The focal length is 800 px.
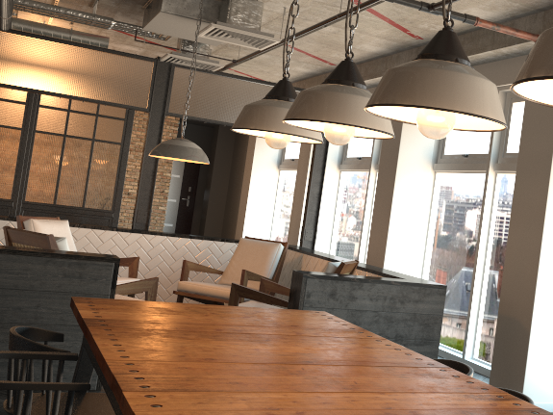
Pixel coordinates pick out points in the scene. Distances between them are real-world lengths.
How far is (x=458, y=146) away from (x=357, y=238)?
2.56m

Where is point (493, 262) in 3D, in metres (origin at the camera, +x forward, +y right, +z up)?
(7.18, 1.99, -0.51)

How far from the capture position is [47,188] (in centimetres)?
1036

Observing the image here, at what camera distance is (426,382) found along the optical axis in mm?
2520

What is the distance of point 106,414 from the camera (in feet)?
10.3

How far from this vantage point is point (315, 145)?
399 inches

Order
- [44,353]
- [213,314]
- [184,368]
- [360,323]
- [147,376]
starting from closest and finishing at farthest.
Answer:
[147,376] → [184,368] → [44,353] → [213,314] → [360,323]

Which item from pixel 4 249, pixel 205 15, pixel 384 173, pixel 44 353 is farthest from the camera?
pixel 384 173

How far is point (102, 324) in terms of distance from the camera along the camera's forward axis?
3.09 m

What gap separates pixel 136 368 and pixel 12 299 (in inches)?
120

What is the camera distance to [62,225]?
795 cm

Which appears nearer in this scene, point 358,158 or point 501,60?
point 501,60

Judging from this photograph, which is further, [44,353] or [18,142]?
[18,142]

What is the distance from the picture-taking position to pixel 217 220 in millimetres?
16402

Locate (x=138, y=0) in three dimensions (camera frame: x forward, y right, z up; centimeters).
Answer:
(842, -131, 205)

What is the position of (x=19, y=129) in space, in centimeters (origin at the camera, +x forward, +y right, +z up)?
(1024, -287, 91)

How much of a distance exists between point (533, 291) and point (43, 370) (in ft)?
11.7

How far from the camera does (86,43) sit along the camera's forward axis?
10085mm

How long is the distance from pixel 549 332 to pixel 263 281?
2.52 metres

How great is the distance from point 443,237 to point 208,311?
4.90 meters

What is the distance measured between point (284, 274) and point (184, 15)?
305 centimetres

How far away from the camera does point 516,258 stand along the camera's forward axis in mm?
5904

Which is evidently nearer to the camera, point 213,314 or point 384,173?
point 213,314
